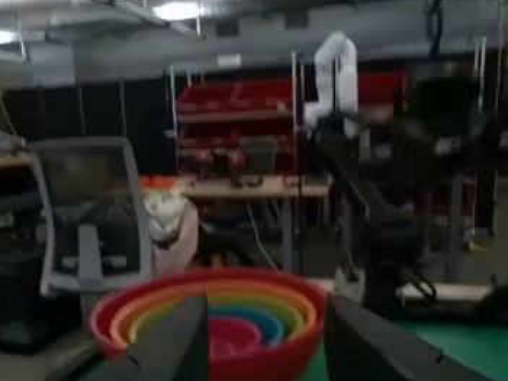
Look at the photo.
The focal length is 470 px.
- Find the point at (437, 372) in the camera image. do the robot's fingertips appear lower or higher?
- Higher.
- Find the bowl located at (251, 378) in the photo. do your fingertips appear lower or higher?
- Higher.
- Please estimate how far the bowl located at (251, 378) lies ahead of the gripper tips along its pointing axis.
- Approximately 10.1 in.
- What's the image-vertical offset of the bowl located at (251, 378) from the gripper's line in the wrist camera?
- 8.2 in down.
